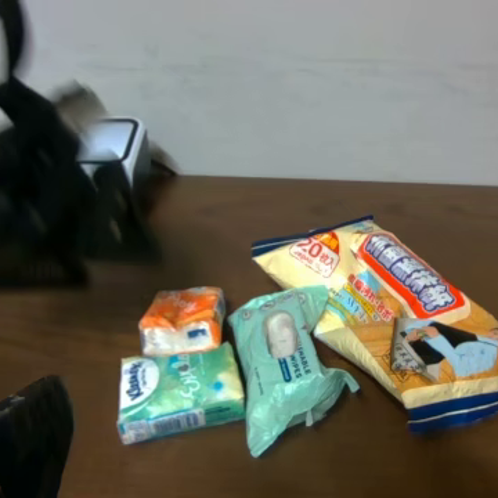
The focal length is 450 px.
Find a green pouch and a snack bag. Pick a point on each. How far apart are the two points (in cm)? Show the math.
Green pouch: at (296, 388), depth ≈ 26.2 cm
Snack bag: at (352, 256), depth ≈ 34.0 cm
Difference in the image plane ≈ 8.6 cm
Depth difference = 34.0 − 26.2 = 7.8 cm
Total distance = √(difference in the image plane² + depth difference²) = √(8.6² + 7.8²) = 11.6 cm
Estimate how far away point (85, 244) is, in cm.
24.3
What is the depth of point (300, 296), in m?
0.332
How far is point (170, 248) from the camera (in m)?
0.462
